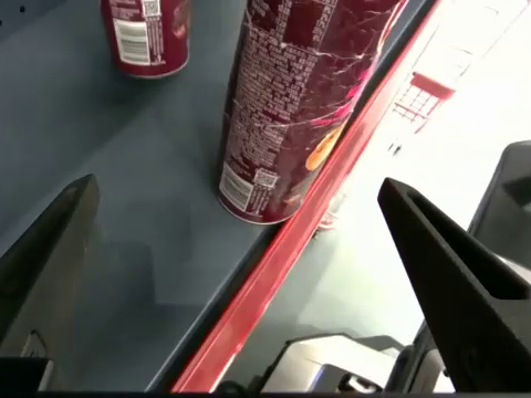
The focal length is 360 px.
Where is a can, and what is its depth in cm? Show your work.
Position in the image: (146, 23)
Opposite edges: (108, 39), (188, 39)
Size in pixels = 188 - 108 = 80 px
Actual size ~ 6.1 cm
Depth = focal length * actual size / size in pixels = 360 * 6.1 / 80 = 27.4 cm
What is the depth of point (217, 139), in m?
0.283
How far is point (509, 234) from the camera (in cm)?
41.1
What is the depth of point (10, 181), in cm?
25.7
